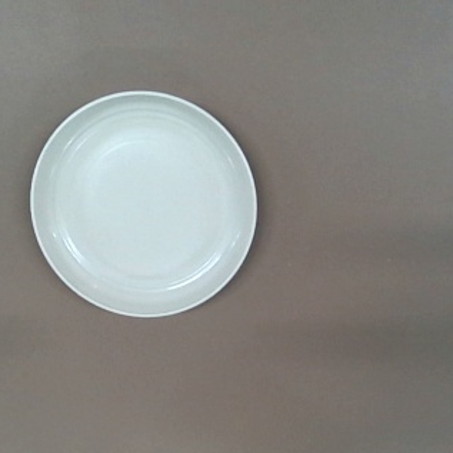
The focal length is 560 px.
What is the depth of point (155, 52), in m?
0.464
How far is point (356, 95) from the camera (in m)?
0.471
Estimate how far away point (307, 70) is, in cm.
46.5
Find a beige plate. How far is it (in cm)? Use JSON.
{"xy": [145, 202], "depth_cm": 50.2}
